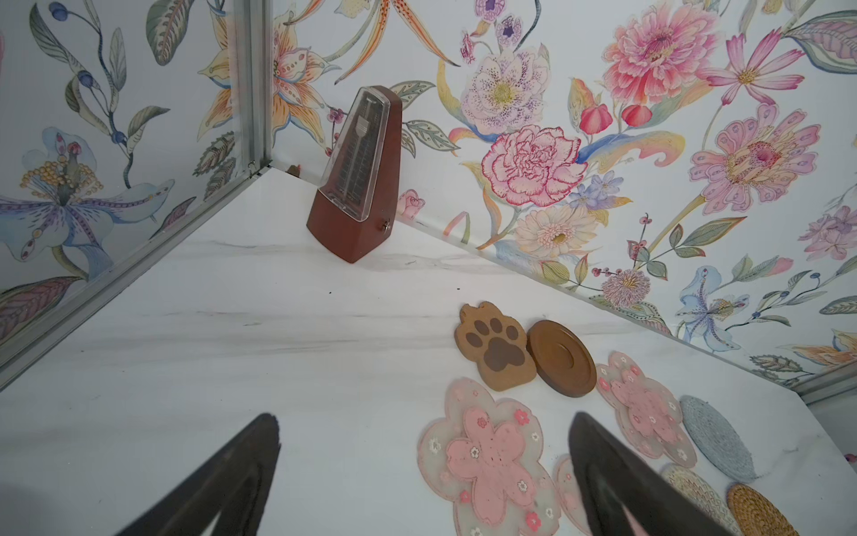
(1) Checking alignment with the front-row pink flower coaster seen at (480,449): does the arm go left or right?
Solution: Confirmed: right.
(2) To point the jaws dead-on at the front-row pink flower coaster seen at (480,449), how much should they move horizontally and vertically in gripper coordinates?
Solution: You'd move 2.4in right and 8.7in down.
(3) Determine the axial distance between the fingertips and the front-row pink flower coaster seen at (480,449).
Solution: 5.5in from the fingertips.
